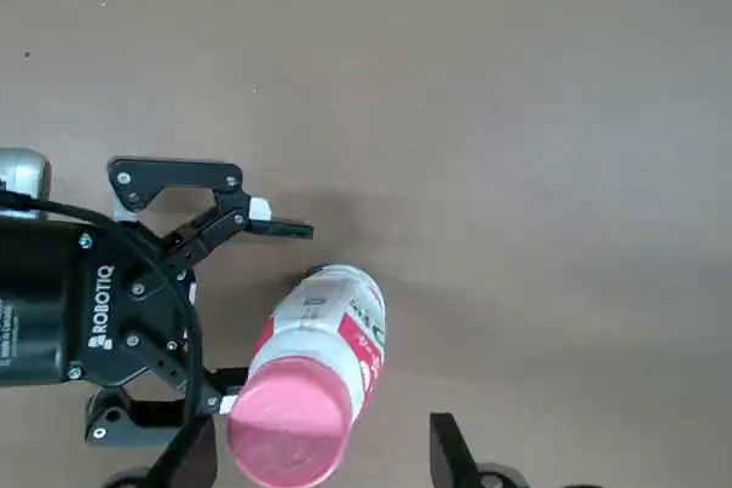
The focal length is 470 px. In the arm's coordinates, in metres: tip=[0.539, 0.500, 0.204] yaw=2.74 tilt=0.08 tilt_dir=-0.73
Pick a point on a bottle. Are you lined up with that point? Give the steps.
Bottle: pixel (316, 367)
Where the gripper would land: (325, 425)
Error right in the image ≈ -0.003 m
Error up in the image ≈ 0.019 m
Image right, in the arm's axes = (cos(yaw), sin(yaw)) = (cos(2.74), sin(2.74)) = (-0.920, 0.391)
Image up, in the arm's axes = (-sin(yaw), cos(yaw)) = (-0.391, -0.920)
Move = error right × image right + error up × image up = -0.003 × (-0.920, 0.391) + 0.019 × (-0.391, -0.920) = (-0.005, -0.019) m
Goal = tip + move = (0.539, 0.500) + (-0.005, -0.019) = (0.534, 0.481) m
Length of the move = √((-0.005)² + (-0.019)²) = 0.01965 m
Lined up (within 0.02 m)? 0.01965 < 0.02, so yes
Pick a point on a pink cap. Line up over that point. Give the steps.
Pink cap: pixel (292, 413)
Where the gripper would land: (325, 425)
Error right in the image ≈ -0.009 m
Error up in the image ≈ 0.008 m
Image right, in the arm's axes = (cos(yaw), sin(yaw)) = (cos(2.74), sin(2.74)) = (-0.920, 0.391)
Image up, in the arm's axes = (-sin(yaw), cos(yaw)) = (-0.391, -0.920)
Move = error right × image right + error up × image up = -0.009 × (-0.920, 0.391) + 0.008 × (-0.391, -0.920) = (0.005, -0.011) m
Goal = tip + move = (0.539, 0.500) + (0.005, -0.011) = (0.544, 0.489) m
Length of the move = √(0.005² + (-0.011)²) = 0.012 m
Lined up before moving (within 0.02 m)? 0.012 < 0.02, so yes
